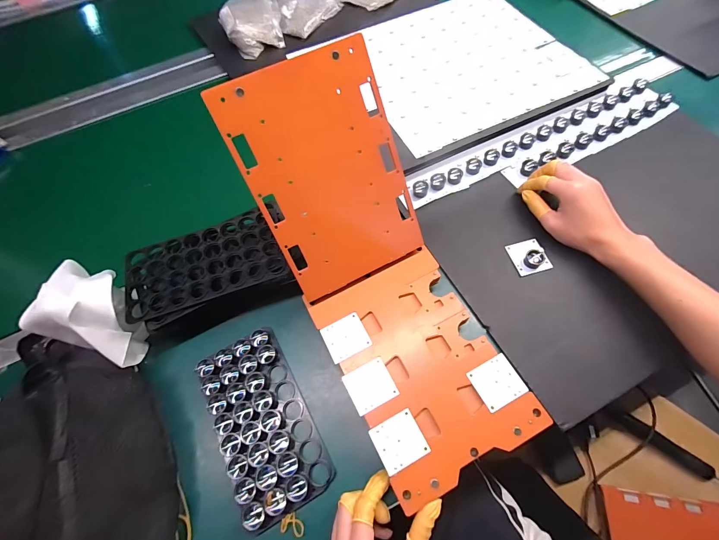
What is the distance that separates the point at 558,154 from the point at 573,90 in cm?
15.5

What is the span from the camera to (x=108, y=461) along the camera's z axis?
13.20 inches

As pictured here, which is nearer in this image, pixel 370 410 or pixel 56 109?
pixel 370 410

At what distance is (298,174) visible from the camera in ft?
1.10

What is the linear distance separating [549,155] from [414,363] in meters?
0.38

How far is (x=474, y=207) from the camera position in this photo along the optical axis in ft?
1.55

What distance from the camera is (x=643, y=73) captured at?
0.56 meters

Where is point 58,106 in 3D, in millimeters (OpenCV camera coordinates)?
(-604, -328, 656)

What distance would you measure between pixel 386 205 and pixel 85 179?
0.73 meters

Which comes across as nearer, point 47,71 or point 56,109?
point 56,109

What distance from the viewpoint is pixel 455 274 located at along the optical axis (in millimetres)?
429

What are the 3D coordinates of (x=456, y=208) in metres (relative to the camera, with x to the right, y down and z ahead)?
(0.140, -0.089, 0.471)

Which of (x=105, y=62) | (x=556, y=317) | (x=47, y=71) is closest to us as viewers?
(x=556, y=317)

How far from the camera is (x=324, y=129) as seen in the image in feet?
1.08

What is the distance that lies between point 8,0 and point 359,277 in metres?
1.30

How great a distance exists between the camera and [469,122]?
0.53 m

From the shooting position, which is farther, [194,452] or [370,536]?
[194,452]

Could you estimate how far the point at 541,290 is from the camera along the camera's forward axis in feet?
1.35

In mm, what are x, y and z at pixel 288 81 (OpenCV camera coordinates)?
(-67, -176, 305)

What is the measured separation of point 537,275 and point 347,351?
0.26m

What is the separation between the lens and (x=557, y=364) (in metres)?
0.38

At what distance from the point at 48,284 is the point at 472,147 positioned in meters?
0.57

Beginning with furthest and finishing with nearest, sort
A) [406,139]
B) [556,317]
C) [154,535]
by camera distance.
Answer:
[406,139]
[556,317]
[154,535]
